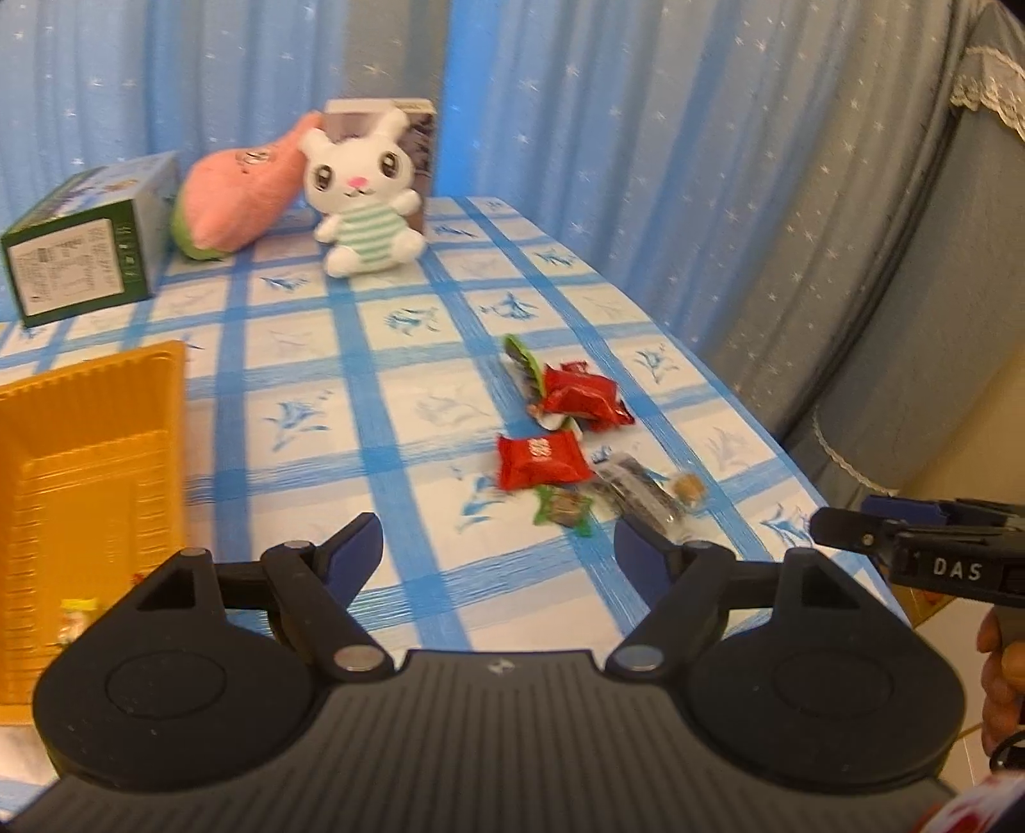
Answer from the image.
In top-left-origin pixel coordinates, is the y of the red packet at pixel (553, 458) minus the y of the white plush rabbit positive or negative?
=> Positive.
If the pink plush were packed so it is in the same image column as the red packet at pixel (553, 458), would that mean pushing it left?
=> No.
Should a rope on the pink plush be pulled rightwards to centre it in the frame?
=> Yes.
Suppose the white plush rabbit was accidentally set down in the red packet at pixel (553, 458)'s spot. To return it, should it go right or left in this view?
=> Left.
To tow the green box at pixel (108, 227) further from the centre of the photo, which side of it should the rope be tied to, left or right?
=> Left.
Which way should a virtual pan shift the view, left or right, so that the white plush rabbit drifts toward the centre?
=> Left.
